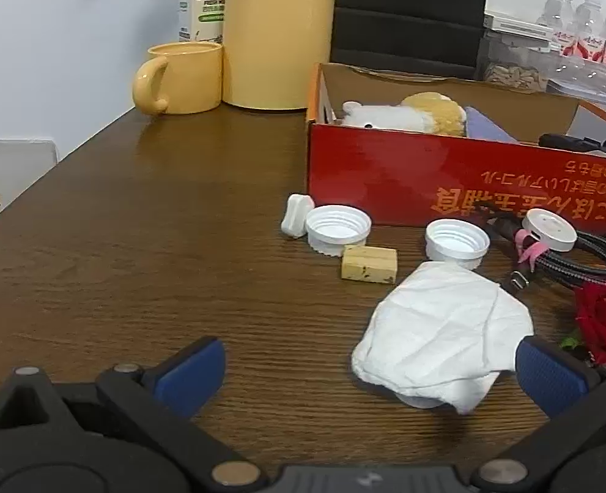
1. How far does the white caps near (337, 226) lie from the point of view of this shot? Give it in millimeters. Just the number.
284
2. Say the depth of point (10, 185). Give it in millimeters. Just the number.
931
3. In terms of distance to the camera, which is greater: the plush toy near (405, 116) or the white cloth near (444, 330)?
plush toy
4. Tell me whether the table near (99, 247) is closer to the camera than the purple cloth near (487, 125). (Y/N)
Y
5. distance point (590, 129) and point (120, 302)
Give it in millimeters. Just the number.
503
